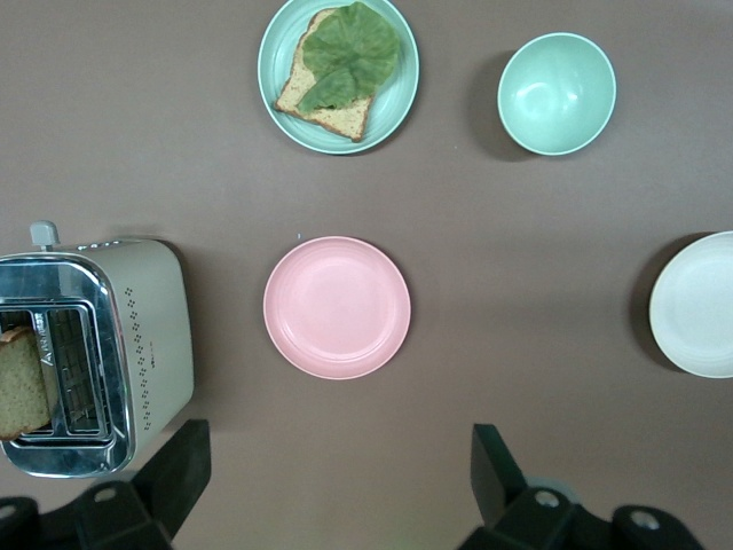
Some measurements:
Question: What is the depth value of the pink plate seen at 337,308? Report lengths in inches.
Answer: roughly 24.4in

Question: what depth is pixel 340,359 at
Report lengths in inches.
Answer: roughly 24.7in

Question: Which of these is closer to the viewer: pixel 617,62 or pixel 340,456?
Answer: pixel 617,62

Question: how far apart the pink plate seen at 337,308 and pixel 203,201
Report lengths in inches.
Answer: roughly 9.2in

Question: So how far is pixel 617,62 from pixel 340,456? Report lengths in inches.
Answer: roughly 25.6in

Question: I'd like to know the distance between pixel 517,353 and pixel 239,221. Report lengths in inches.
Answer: roughly 16.7in

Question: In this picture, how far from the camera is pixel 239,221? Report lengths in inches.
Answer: roughly 23.8in

